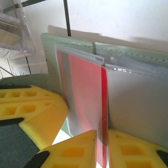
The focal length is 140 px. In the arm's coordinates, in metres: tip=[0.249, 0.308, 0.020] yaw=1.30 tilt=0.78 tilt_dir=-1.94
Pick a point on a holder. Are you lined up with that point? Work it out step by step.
Holder: at (8, 28)
Where the gripper would land, going straight down: (104, 135)
Error right in the picture ≈ -0.119 m
Error up in the picture ≈ 0.071 m
Picture right, in the arm's axes = (cos(yaw), sin(yaw)) = (cos(1.30), sin(1.30)) = (0.267, 0.964)
Picture up, in the arm's axes = (-sin(yaw), cos(yaw)) = (-0.964, 0.267)
Move = error right * picture right + error up * picture up = -0.119 * (0.267, 0.964) + 0.071 * (-0.964, 0.267) = (-0.100, -0.096) m
Goal = tip + move = (0.249, 0.308) + (-0.100, -0.096) = (0.149, 0.212) m
Length of the move = sqrt((-0.100)^2 + (-0.096)^2) = 0.139 m
Lined up (within 0.02 m)? 0.139 >= 0.02, so no
